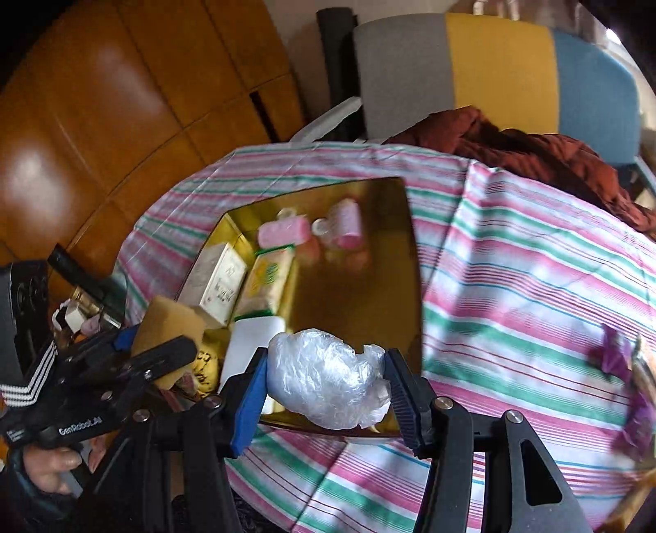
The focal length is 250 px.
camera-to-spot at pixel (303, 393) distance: 4 inches.
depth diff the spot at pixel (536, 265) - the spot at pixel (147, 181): -19 inches.
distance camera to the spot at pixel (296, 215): 14 inches.
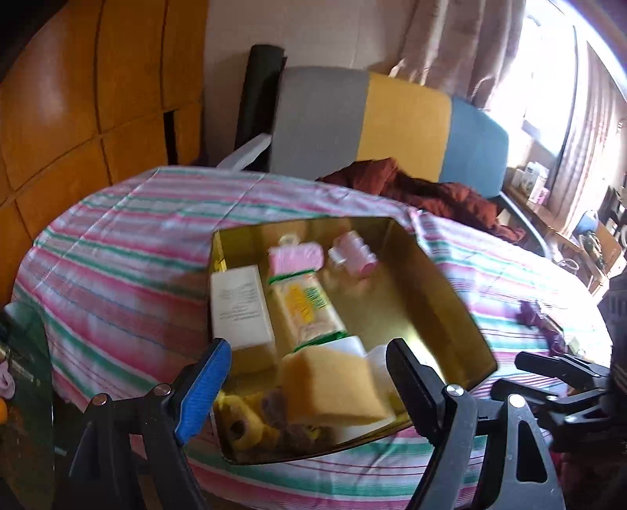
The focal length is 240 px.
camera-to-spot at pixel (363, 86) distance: 30 inches.
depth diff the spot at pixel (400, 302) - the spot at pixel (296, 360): 6 inches.
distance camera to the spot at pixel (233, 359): 8 inches.
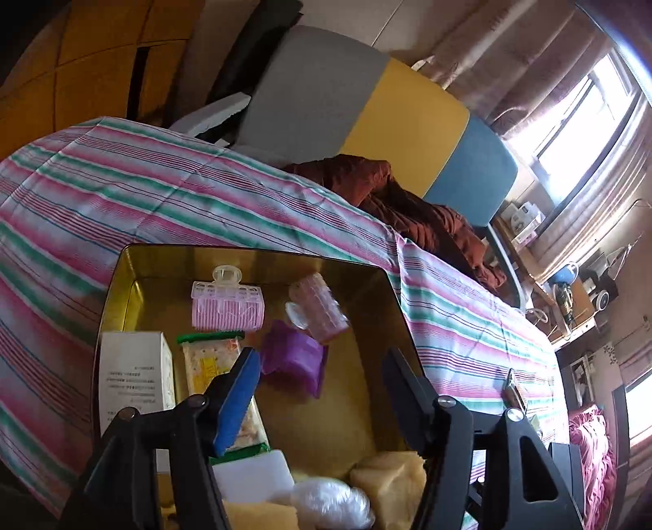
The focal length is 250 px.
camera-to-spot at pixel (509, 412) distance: 2 inches.
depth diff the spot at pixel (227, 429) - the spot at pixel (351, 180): -17 inches.
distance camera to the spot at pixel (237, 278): 9 inches.
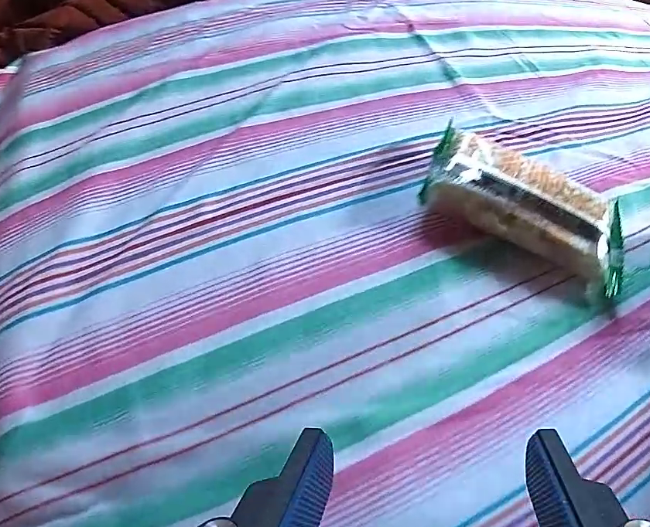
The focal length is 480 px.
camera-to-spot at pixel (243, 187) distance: 9 inches.
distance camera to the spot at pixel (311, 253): 8 inches.
